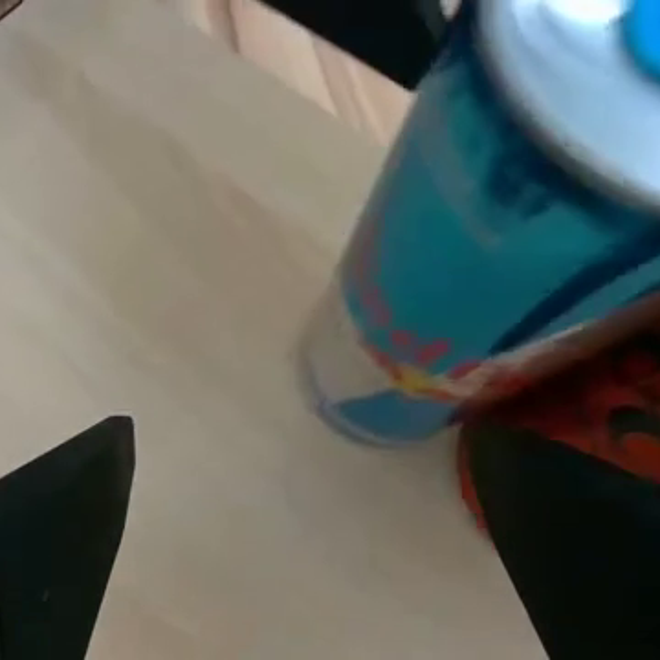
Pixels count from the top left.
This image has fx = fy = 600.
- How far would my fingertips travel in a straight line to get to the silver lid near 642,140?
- 0.067m
